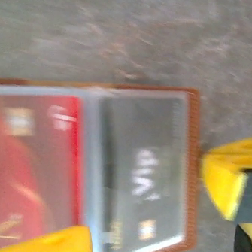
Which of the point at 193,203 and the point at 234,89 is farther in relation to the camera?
the point at 234,89

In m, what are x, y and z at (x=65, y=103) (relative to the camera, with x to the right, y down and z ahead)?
(-0.026, -0.010, 0.133)

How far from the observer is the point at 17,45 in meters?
0.135

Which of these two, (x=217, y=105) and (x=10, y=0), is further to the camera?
(x=217, y=105)

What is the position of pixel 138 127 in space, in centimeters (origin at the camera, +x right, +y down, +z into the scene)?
(0.7, 0.1, 15.8)

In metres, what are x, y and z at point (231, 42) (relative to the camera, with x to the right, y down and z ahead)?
(0.078, -0.062, 0.213)

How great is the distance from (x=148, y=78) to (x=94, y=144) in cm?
5.5

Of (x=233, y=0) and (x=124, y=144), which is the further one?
(x=233, y=0)

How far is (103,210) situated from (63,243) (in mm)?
69

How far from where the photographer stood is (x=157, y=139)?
0.544ft

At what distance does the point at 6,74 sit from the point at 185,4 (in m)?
0.117

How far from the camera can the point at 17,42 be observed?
135 millimetres

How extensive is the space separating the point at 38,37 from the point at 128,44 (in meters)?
0.049

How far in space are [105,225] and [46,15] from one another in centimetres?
10.5

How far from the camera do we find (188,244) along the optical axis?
200mm

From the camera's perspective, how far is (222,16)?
0.206m

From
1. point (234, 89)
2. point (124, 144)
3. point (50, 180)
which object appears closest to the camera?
point (50, 180)

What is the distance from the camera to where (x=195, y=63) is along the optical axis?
0.637 feet

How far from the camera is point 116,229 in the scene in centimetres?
15.5

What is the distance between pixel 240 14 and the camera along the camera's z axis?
0.708 feet

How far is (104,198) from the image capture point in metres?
0.147

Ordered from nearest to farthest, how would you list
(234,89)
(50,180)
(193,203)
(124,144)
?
(50,180), (124,144), (193,203), (234,89)
